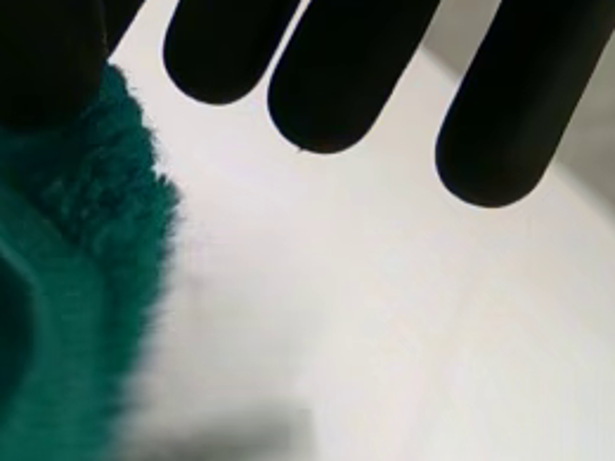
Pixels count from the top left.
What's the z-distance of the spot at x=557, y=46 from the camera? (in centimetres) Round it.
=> approximately 12 centimetres
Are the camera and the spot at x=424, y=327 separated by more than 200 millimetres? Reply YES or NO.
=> YES
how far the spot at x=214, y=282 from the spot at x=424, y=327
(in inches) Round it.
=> approximately 5 inches
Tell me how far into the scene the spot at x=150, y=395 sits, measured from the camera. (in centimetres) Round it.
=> approximately 30 centimetres
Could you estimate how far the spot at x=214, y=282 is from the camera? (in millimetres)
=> approximately 352 millimetres
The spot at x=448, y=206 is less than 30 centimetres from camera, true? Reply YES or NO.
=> NO
